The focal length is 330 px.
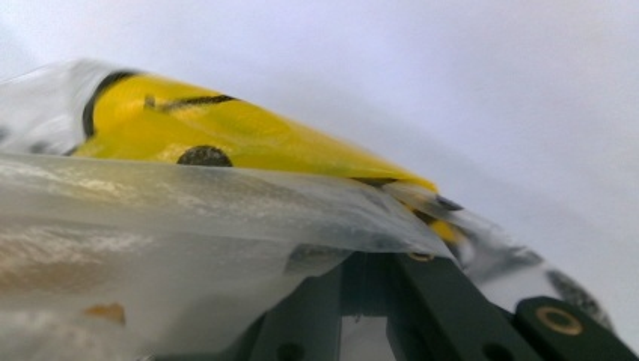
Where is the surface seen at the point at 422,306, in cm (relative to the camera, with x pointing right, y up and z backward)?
(1.8, -2.1, -5.6)

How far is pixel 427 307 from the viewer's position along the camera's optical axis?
54 mm

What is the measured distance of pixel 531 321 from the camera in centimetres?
5.3

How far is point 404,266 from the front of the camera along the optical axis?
6.5cm

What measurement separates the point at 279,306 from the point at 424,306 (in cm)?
2.4

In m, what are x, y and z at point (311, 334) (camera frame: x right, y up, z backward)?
(-0.001, -0.024, -0.050)

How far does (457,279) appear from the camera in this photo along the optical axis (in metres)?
0.06

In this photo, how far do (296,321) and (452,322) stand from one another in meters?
0.03

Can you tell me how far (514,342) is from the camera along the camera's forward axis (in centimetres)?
4.8

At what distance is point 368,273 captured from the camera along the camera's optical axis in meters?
0.08

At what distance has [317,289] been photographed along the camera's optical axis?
0.199 ft

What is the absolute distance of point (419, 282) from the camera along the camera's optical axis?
0.06 m

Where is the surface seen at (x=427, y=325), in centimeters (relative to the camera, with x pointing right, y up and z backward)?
(1.8, -2.4, -5.4)

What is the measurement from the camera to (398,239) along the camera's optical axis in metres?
0.07
